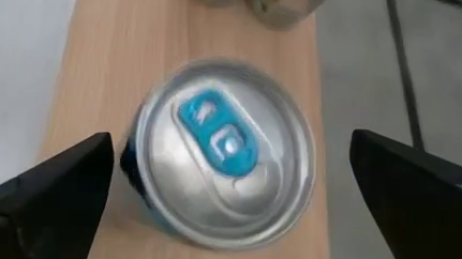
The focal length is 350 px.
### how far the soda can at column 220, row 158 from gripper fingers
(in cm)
1.7 cm.

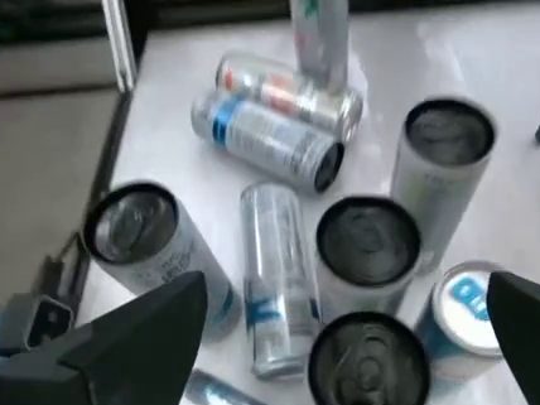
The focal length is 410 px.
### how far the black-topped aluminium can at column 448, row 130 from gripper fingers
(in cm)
17.5 cm.

